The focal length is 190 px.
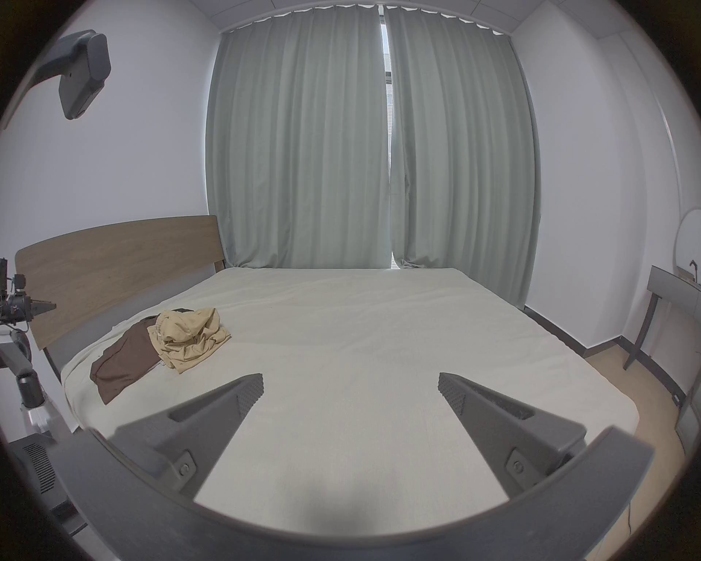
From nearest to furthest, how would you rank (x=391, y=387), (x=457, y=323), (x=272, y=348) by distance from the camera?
1. (x=391, y=387)
2. (x=272, y=348)
3. (x=457, y=323)

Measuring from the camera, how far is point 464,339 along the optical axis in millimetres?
557

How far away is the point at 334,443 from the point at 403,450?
0.410 ft

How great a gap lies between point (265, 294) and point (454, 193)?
1.483 meters

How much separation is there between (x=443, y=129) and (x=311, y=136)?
97.5 centimetres

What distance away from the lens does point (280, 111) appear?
1.078m

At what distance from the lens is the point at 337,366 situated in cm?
47.9

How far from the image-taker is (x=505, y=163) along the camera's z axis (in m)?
1.081

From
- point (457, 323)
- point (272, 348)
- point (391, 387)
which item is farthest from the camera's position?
point (457, 323)

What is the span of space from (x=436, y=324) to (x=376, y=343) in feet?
0.855

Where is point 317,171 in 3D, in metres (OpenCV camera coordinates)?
(-0.242, -0.805, 1.267)

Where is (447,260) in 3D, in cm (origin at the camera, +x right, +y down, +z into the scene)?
(80.5, -17.0, 145.9)

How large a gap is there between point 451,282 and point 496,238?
671 mm

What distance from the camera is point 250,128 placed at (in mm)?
1144

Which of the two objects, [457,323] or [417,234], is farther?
[417,234]

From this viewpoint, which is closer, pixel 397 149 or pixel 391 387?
pixel 391 387

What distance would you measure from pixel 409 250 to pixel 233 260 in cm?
148.3

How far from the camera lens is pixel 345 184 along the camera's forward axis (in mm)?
1288

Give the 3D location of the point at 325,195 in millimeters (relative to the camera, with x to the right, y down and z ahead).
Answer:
(-180, -627, 1315)

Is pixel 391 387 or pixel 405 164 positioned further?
pixel 405 164

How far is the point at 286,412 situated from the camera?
342mm

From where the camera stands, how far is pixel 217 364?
0.458 meters

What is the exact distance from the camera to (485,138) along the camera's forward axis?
1.038 metres
